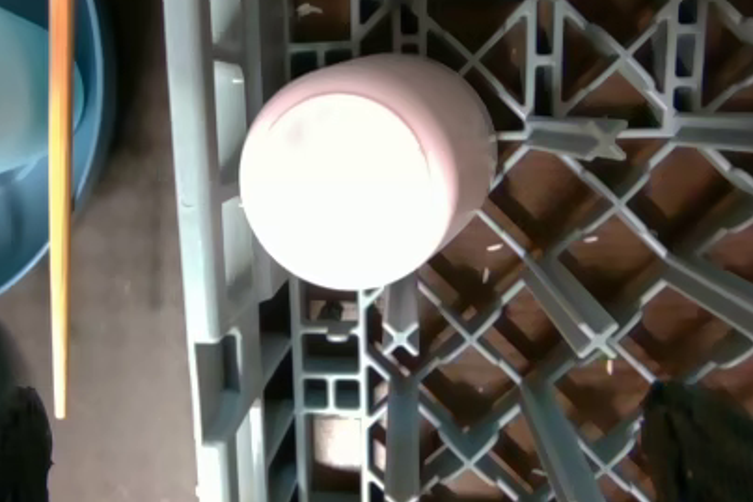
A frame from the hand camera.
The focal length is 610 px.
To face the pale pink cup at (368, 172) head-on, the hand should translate 0.8 cm to the right and 2.0 cm up.
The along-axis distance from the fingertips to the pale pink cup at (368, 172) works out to 6.5 cm.
